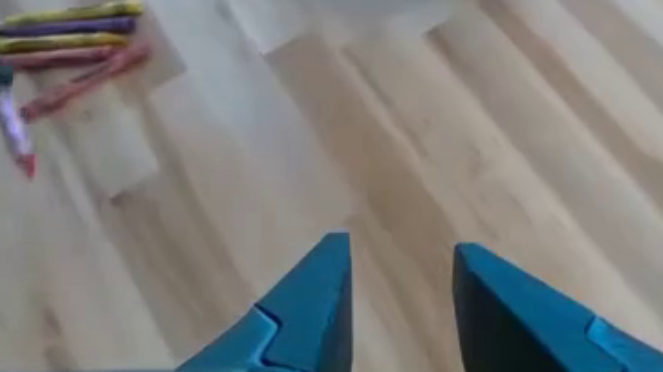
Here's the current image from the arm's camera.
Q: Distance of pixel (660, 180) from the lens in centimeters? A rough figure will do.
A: roughly 33 centimeters
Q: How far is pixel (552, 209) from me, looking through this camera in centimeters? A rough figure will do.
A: roughly 33 centimeters
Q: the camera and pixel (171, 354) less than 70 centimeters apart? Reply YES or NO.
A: YES
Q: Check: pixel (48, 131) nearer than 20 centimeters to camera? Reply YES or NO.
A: NO
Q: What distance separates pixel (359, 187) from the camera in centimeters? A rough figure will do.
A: roughly 34 centimeters
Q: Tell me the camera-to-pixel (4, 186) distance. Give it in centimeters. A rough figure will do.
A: roughly 36 centimeters
